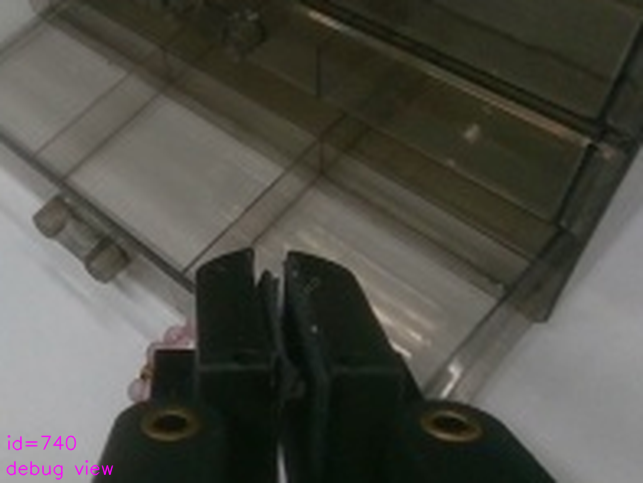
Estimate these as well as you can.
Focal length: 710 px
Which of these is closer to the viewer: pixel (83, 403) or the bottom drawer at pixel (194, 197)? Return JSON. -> {"value": "pixel (83, 403)"}
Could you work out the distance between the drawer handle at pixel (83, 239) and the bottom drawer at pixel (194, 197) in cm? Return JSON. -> {"value_cm": 4.1}
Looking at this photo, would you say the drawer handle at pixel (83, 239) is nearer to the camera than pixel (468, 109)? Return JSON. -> {"value": false}
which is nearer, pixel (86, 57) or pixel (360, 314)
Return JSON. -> {"value": "pixel (360, 314)"}
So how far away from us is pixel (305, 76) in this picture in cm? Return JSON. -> {"value_cm": 20.8}
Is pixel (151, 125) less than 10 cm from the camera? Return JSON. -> {"value": false}
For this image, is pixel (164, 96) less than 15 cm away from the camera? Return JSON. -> {"value": false}
